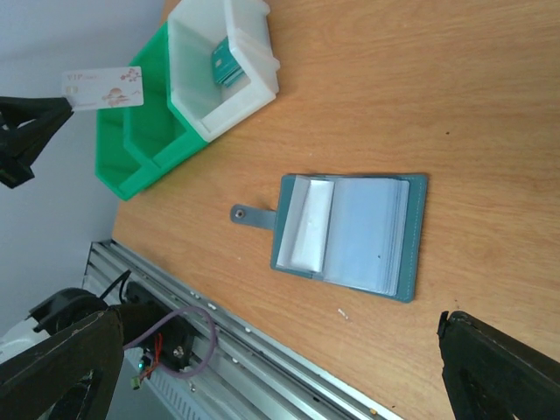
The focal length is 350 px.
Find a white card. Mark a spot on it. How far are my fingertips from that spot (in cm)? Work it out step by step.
Where the fingertips would meet: pixel (279, 329), depth ≈ 9.5 cm
White card: pixel (98, 87), depth ≈ 38.0 cm
Forward = object depth - fingertip depth = 38.0 - 9.5 = 28.5 cm
Right of the fingertips ≈ -20.0 cm
Down from the fingertips ≈ -16.7 cm
Total distance = √(forward² + right² + down²) = √(28.5² + (-20.0)² + (-16.7)²) = 38.6 cm
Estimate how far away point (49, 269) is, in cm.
68.7
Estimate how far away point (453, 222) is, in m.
0.262
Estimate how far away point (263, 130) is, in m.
0.422
